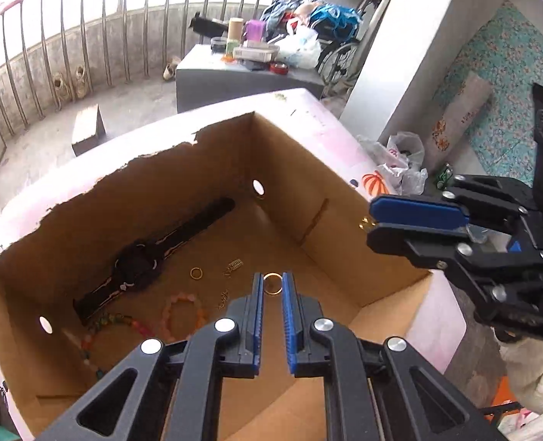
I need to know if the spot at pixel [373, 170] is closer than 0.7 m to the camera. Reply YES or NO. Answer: YES.
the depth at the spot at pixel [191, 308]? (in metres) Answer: 0.209 m.
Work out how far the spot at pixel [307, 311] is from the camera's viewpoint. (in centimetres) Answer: 9.1 cm.
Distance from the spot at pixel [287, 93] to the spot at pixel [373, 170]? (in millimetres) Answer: 273 mm.
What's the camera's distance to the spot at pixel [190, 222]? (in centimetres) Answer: 25.5 cm.
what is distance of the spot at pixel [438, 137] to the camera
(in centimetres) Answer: 115.4 cm.
